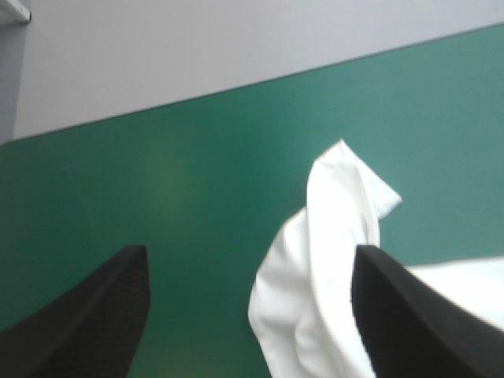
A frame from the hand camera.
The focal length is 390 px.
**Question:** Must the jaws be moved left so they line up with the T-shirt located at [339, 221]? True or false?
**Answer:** False

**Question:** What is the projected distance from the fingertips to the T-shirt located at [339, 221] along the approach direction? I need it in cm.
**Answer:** 19.6 cm

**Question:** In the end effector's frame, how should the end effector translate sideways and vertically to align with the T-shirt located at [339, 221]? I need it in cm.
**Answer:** Right by 7.8 cm, down by 8.9 cm

